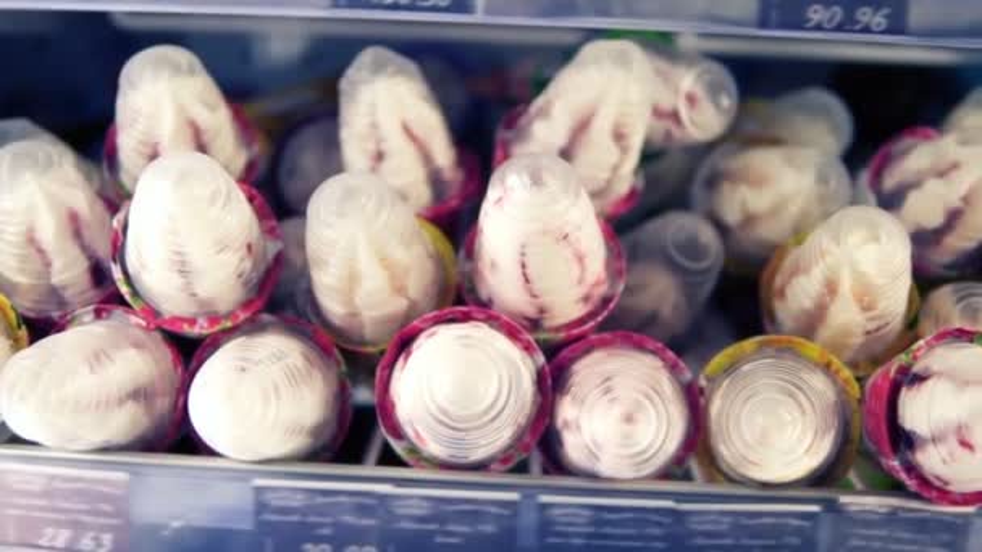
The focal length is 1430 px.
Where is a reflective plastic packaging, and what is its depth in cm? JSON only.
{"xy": [543, 252], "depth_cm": 56.4}
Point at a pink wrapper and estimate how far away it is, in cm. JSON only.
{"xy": [448, 318], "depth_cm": 57.3}
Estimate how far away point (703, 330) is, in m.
0.693
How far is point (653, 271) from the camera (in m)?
0.663
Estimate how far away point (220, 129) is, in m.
0.626
